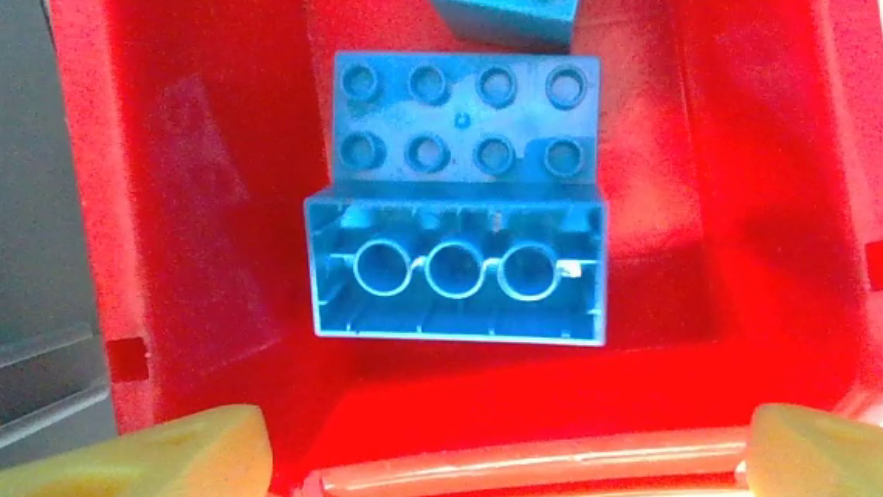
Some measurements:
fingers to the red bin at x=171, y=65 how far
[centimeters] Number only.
8.4

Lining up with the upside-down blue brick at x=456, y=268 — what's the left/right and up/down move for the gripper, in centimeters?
left 1.1 and up 0.2

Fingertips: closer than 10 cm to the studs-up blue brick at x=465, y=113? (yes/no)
Yes.

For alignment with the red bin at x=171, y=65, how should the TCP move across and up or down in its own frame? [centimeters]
left 5.8 and up 4.9

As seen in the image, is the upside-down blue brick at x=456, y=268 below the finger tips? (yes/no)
No.

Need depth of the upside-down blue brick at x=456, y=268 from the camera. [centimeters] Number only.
13.2

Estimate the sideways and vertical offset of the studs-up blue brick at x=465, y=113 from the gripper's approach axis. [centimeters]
left 0.9 and up 3.1

